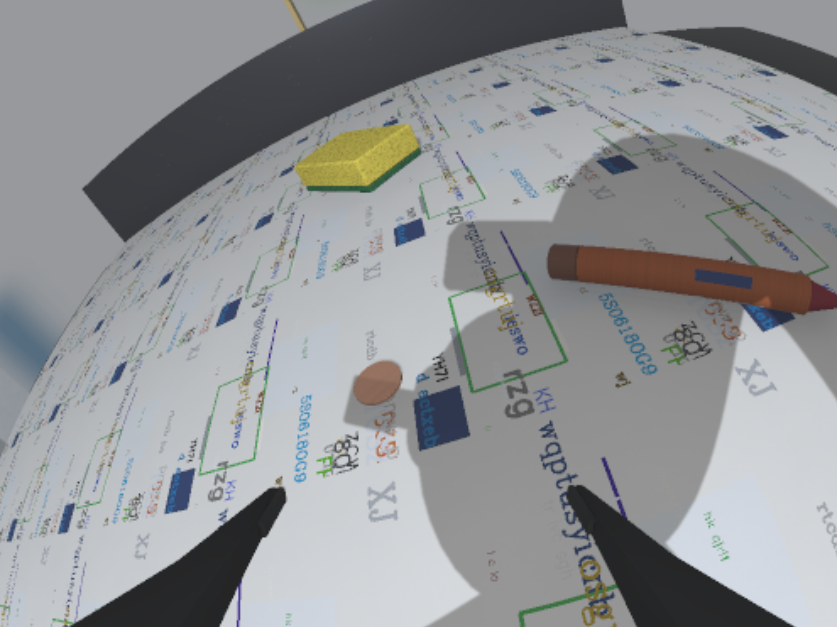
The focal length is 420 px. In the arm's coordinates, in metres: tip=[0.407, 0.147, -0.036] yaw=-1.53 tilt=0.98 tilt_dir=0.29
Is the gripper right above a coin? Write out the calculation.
Coin: at (377, 382)
Where the gripper would land if lowered straight down: (470, 541)
Offset right in the image ≈ -0.039 m
Offset up in the image ≈ 0.079 m
Image right, in the arm's axes = (cos(yaw), sin(yaw)) = (cos(-1.53), sin(-1.53)) = (0.041, -0.999)
Image up, in the arm's axes = (-sin(yaw), cos(yaw)) = (0.999, 0.041)
Move = offset right * image right + offset up * image up = -0.039 * (0.041, -0.999) + 0.079 * (0.999, 0.041) = (0.077, 0.042) m
Goal = tip + move = (0.407, 0.147) + (0.077, 0.042) = (0.484, 0.189) m
Length of the move = sqrt(0.077^2 + 0.042^2) = 0.088 m
Lined up (within 0.02 m)? 0.088 >= 0.02, so no
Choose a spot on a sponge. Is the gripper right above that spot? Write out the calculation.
Sponge: at (359, 159)
Where the gripper would land if lowered straight down: (470, 541)
Offset right in the image ≈ -0.062 m
Offset up in the image ≈ 0.299 m
Image right, in the arm's axes = (cos(yaw), sin(yaw)) = (cos(-1.53), sin(-1.53)) = (0.041, -0.999)
Image up, in the arm's axes = (-sin(yaw), cos(yaw)) = (0.999, 0.041)
Move = offset right * image right + offset up * image up = -0.062 * (0.041, -0.999) + 0.299 * (0.999, 0.041) = (0.296, 0.074) m
Goal = tip + move = (0.407, 0.147) + (0.296, 0.074) = (0.703, 0.221) m
Length of the move = sqrt(0.296^2 + 0.074^2) = 0.305 m
Lined up (within 0.02 m)? 0.305 >= 0.02, so no
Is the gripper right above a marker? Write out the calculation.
Marker: at (692, 278)
Where the gripper would land if lowered straight down: (470, 541)
Offset right in the image ≈ 0.108 m
Offset up in the image ≈ 0.084 m
Image right, in the arm's axes = (cos(yaw), sin(yaw)) = (cos(-1.53), sin(-1.53)) = (0.041, -0.999)
Image up, in the arm's axes = (-sin(yaw), cos(yaw)) = (0.999, 0.041)
Move = offset right * image right + offset up * image up = 0.108 * (0.041, -0.999) + 0.084 * (0.999, 0.041) = (0.088, -0.104) m
Goal = tip + move = (0.407, 0.147) + (0.088, -0.104) = (0.495, 0.043) m
Length of the move = sqrt(0.088^2 + (-0.104)^2) = 0.136 m
Lined up (within 0.02 m)? 0.136 >= 0.02, so no
